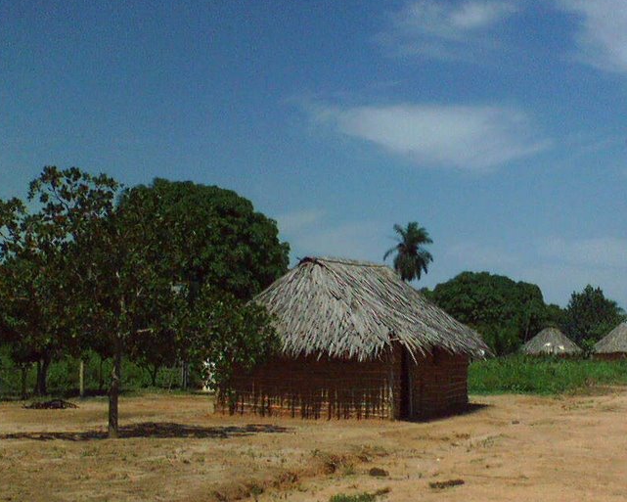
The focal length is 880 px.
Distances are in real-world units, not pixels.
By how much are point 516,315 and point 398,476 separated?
2282 inches

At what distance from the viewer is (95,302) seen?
1552cm

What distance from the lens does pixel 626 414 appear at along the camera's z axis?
21.6m

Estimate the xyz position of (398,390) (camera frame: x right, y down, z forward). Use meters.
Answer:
(2.00, 3.29, 20.45)

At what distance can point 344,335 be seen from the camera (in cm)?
1974

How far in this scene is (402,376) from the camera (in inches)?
853

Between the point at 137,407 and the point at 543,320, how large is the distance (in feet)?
167

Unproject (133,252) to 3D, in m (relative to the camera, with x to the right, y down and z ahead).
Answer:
(-3.18, 0.05, 15.89)

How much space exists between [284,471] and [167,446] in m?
3.18

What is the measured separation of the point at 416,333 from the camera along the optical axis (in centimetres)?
2048

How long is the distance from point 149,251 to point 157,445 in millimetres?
3545

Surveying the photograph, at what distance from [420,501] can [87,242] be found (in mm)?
8388

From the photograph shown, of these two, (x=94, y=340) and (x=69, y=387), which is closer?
(x=94, y=340)

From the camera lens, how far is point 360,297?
836 inches

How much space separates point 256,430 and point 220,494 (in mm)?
7537

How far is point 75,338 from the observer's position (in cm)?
1536

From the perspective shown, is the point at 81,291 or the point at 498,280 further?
the point at 498,280

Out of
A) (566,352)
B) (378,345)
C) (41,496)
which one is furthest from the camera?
(566,352)

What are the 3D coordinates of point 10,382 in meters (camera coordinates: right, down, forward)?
(-10.79, 4.70, 32.01)

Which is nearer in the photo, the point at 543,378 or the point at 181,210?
the point at 181,210

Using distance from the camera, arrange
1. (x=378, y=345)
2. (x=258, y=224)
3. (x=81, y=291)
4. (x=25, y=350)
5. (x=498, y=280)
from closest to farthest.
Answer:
(x=81, y=291)
(x=378, y=345)
(x=25, y=350)
(x=258, y=224)
(x=498, y=280)

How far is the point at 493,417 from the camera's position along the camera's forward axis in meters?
21.4

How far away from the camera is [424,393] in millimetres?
21586
